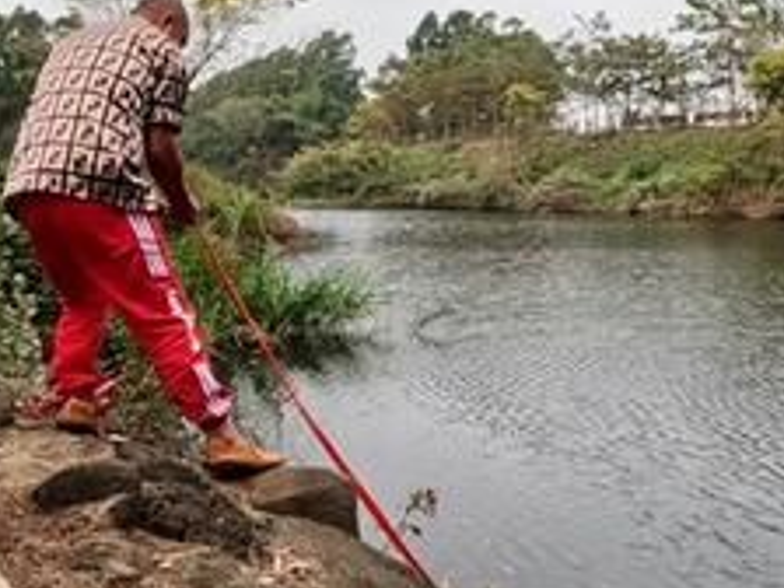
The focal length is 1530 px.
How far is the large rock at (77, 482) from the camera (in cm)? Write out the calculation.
Edges: (28, 496), (138, 472)
Actual size ~ 29.3 cm
Apparent size = sqrt((138 - 28)**2 + (496 - 472)**2) = 113 px
Distance = focal length * actual size / apparent size = 1530 * 29.3 / 113 = 396.7 cm
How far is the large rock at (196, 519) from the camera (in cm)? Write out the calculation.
Edges: (112, 505), (263, 541)
Actual size ~ 38.9 cm
Apparent size = sqrt((263 - 112)**2 + (541 - 505)**2) = 155 px
Distance = focal length * actual size / apparent size = 1530 * 38.9 / 155 = 384.0 cm
